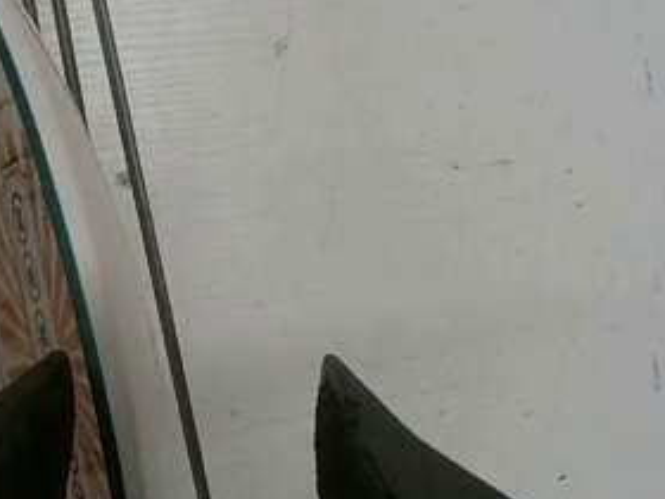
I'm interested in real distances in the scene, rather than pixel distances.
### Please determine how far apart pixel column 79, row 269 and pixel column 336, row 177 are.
Approx. 23 cm.

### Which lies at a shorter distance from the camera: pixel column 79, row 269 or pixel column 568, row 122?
Pixel column 79, row 269.

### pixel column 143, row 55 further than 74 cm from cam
No.

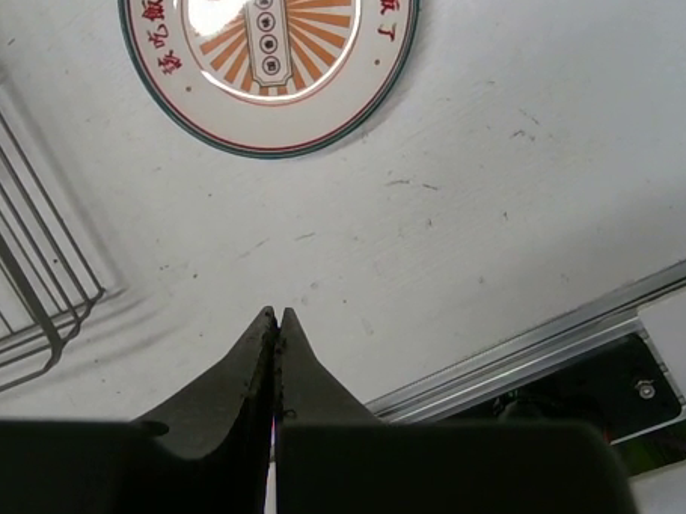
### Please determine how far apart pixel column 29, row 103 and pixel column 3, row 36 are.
Approx. 5 cm.

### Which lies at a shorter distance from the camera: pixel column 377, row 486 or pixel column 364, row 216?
Pixel column 377, row 486.

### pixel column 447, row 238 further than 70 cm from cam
No.

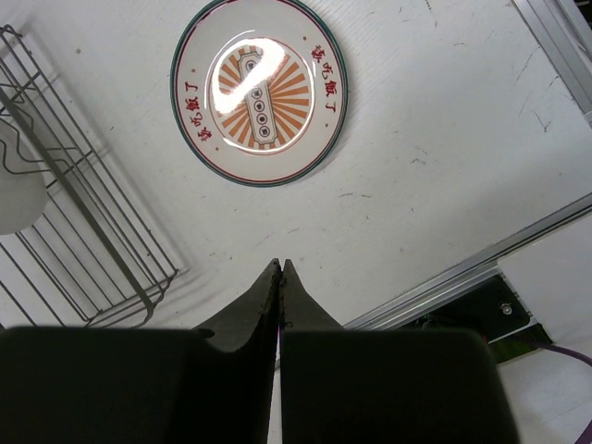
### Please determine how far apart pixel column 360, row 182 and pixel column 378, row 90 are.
Approx. 10 cm.

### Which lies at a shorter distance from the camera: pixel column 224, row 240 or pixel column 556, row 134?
Pixel column 556, row 134.

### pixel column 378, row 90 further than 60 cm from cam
No.

